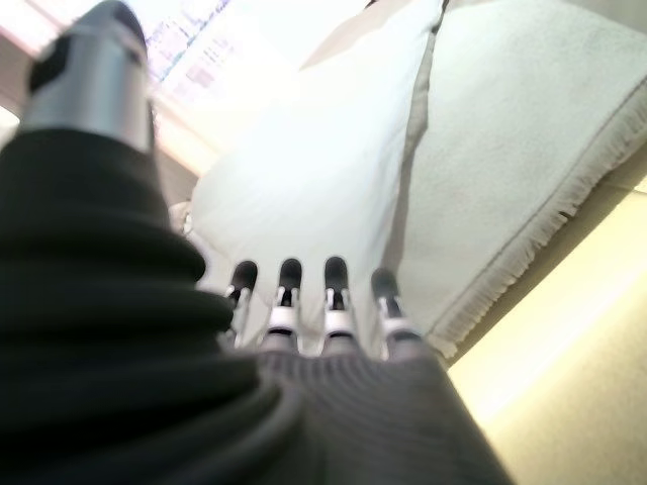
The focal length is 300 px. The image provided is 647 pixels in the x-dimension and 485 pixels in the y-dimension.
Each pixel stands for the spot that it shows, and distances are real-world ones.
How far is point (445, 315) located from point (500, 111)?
361mm

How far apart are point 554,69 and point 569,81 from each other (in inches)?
1.25

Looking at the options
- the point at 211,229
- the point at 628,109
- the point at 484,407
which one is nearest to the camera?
the point at 628,109

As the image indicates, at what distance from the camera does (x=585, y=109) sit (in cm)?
45.6

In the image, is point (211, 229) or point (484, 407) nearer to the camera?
point (484, 407)

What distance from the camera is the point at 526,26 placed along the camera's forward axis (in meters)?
0.51

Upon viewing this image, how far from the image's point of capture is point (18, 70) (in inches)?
98.78

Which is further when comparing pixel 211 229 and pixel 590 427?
pixel 211 229

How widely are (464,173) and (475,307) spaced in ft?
0.78

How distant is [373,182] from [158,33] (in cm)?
305.2

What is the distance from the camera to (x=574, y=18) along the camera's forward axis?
1.560 ft

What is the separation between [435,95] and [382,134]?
124mm

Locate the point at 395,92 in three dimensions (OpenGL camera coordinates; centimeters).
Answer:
(20.0, 30.1, -59.9)

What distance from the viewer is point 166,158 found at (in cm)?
323.2

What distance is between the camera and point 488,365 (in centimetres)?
61.6

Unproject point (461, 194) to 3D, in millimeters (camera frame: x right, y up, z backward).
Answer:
(289, 86, -524)

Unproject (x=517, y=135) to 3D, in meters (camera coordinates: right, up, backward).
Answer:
(0.366, 0.179, -0.496)

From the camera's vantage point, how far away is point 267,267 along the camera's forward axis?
0.64 m

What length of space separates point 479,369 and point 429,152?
17.77 inches

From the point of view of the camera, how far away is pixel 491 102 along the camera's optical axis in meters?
0.52

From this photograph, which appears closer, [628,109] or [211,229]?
[628,109]

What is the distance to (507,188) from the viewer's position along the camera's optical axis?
0.49 meters

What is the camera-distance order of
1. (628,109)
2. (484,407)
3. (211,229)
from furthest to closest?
(211,229) → (484,407) → (628,109)
